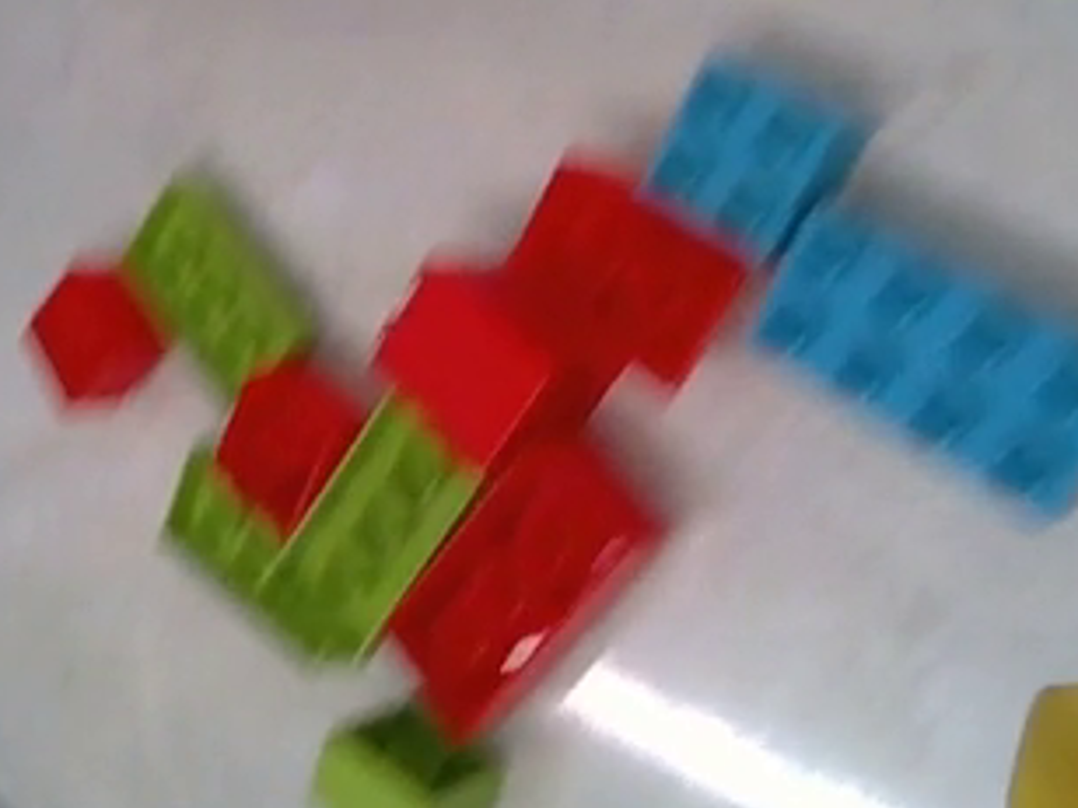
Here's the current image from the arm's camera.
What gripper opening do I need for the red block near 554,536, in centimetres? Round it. 3 cm
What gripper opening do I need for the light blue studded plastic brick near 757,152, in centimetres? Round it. 3 cm
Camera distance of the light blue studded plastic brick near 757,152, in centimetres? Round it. 27 cm
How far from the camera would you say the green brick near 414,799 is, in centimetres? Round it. 30 cm
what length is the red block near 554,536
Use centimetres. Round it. 7 cm
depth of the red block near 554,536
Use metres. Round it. 0.29 m
